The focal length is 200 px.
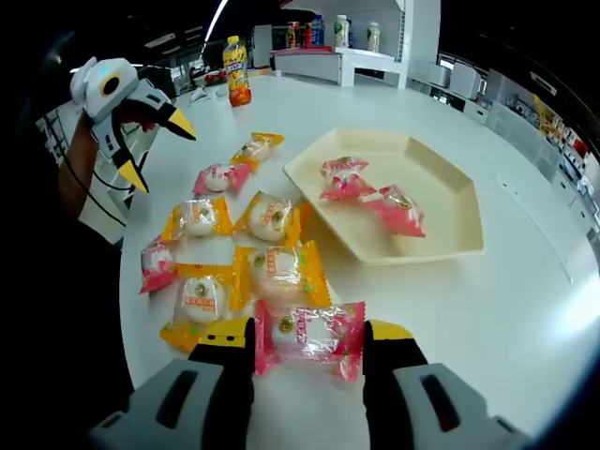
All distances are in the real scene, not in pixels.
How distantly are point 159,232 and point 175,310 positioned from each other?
110 mm

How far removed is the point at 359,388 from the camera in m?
0.090

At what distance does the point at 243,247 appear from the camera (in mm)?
145

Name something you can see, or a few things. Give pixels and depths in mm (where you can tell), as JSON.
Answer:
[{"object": "white table", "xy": [487, 308]}, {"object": "cream bowl", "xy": [441, 202], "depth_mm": 187}, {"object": "pink marshmallow", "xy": [308, 335], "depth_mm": 94}]

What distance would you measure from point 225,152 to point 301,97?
1.111 ft

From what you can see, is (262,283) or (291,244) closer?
(262,283)

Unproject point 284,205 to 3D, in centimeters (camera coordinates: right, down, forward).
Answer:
(-1.9, -1.6, 15.7)

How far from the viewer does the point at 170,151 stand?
11.87 inches

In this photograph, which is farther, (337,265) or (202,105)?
(202,105)

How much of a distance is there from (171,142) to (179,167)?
0.508 feet

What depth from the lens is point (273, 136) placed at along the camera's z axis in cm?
24.8

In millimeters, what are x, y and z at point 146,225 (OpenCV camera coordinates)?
(-195, 0, 179)

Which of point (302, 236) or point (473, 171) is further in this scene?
point (473, 171)

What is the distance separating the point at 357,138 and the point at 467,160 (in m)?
0.242

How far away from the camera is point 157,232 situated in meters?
0.171

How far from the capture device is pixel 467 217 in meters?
0.155

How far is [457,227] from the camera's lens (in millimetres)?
161

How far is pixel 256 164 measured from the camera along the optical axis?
22.8 centimetres
